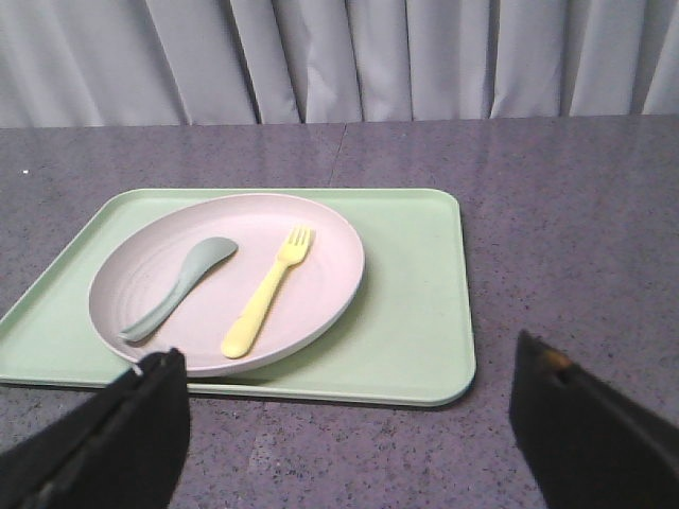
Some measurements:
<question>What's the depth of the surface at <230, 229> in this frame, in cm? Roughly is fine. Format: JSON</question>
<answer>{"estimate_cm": 52}</answer>
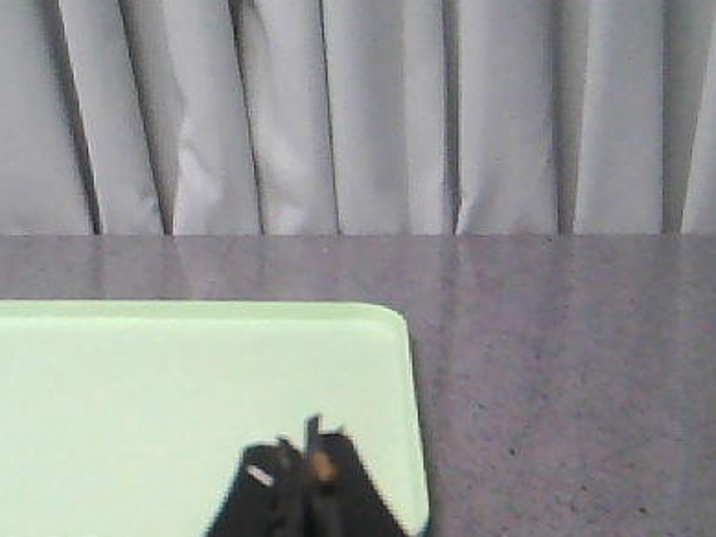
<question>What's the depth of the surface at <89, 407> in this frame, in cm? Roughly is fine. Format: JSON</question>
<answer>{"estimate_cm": 48}</answer>
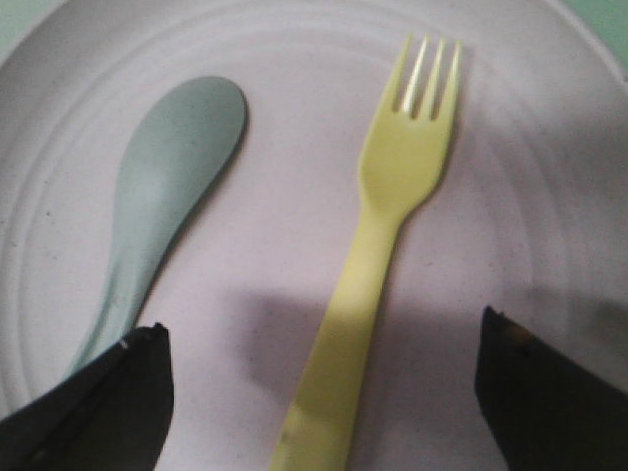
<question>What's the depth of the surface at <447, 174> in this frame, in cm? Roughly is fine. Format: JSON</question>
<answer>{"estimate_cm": 16}</answer>
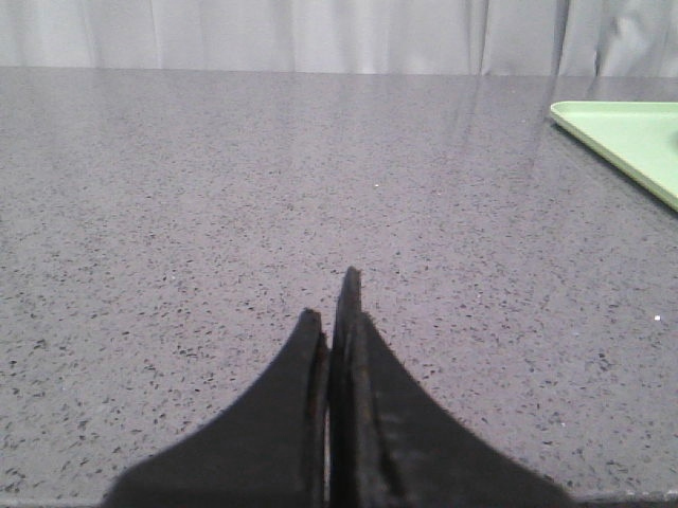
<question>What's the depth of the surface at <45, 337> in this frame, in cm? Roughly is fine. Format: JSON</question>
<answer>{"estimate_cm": 22}</answer>
